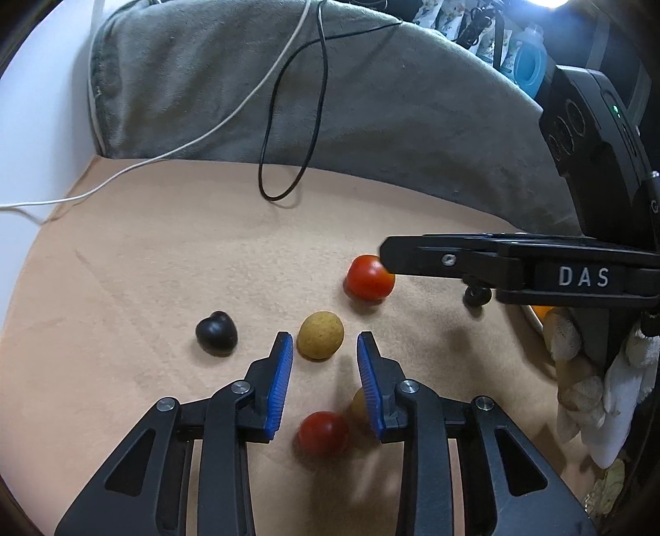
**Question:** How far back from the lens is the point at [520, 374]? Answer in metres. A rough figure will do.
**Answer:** Approximately 0.16 metres

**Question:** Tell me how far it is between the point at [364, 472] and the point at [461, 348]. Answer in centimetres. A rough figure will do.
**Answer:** Approximately 12 centimetres

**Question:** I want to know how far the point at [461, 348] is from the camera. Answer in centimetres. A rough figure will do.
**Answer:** Approximately 17 centimetres

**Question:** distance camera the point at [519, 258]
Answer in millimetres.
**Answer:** Approximately 62 millimetres

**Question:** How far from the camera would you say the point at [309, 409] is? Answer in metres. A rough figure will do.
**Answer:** Approximately 0.12 metres

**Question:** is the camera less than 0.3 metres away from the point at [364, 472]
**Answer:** Yes

